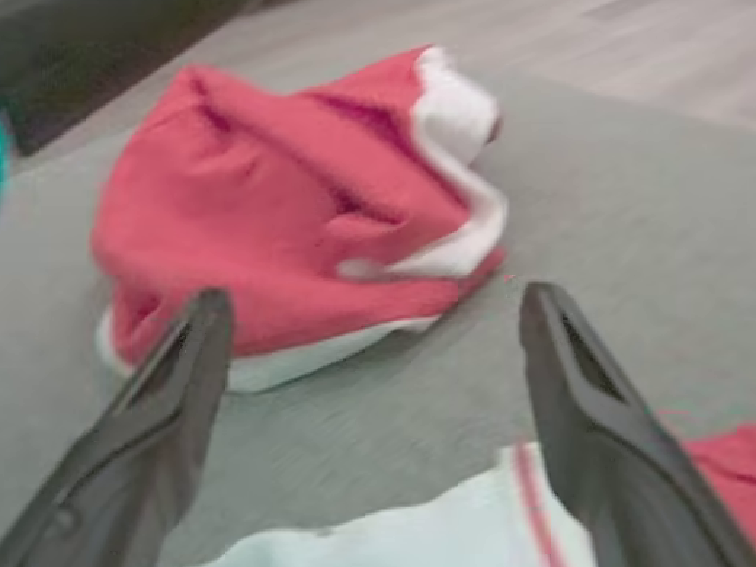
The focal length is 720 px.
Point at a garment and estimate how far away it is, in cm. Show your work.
Position in the image: (303, 198)
Edges: (91, 240), (506, 204)
Span in pixels = sqrt((506 - 91)**2 + (240 - 204)**2) = 417 px
True span ~ 16.4 cm
Depth = focal length * true span / span in pixels = 720 * 16.4 / 417 = 28.3 cm
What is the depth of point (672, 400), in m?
0.218
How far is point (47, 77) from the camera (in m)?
0.117
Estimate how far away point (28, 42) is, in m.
0.115
